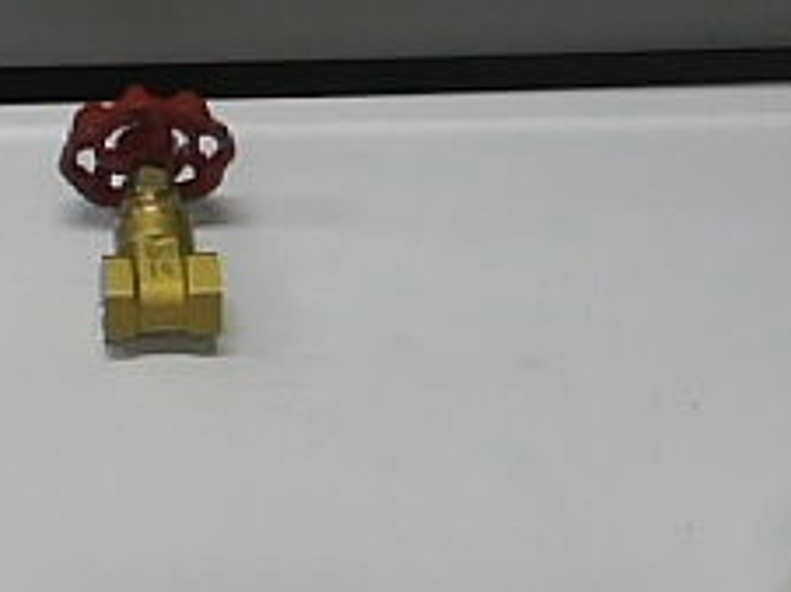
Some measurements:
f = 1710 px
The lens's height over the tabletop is 33 centimeters.
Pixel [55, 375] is 0 centimeters above the tabletop.
